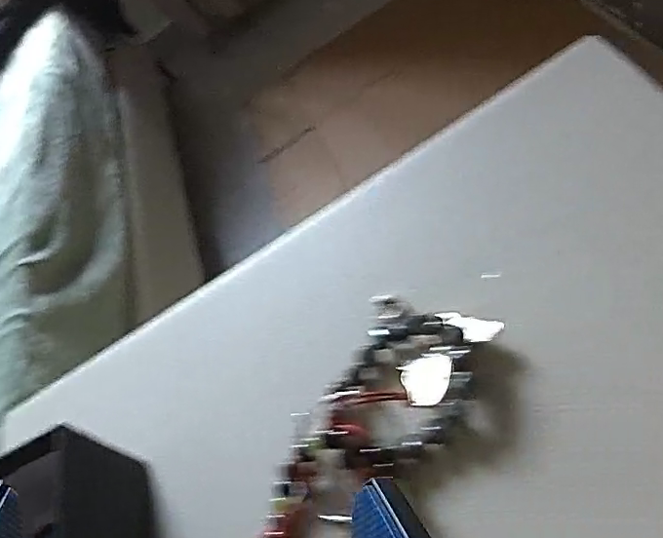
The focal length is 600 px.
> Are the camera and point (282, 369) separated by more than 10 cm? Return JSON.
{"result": true}
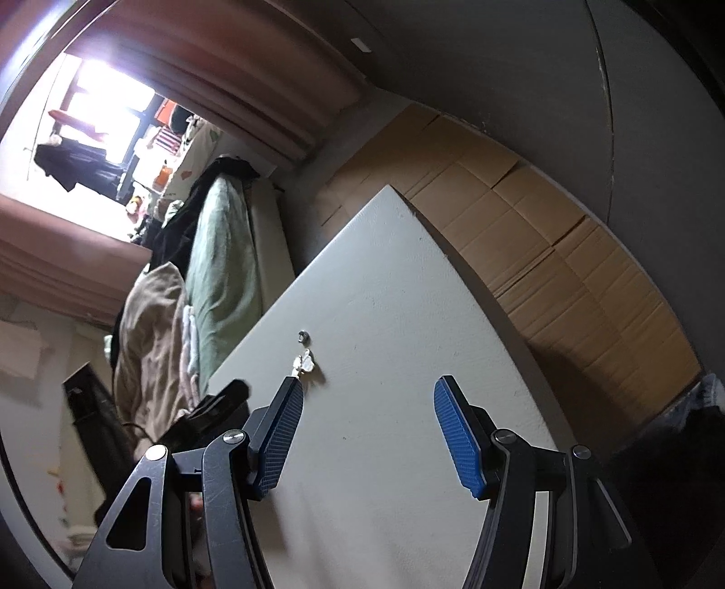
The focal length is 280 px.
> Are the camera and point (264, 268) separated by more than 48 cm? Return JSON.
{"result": true}
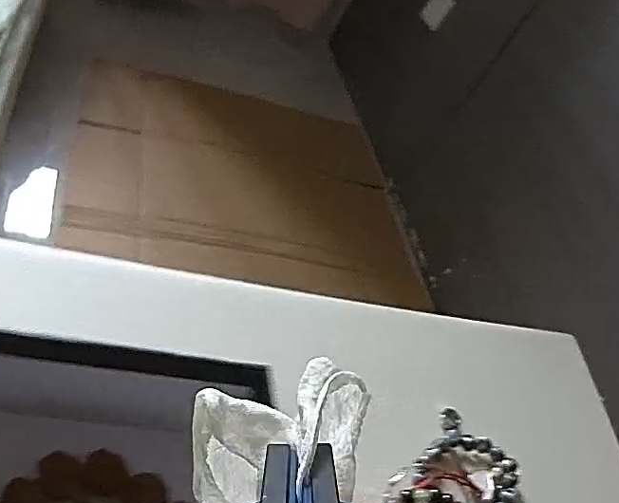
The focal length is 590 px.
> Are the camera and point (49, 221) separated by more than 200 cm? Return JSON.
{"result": false}
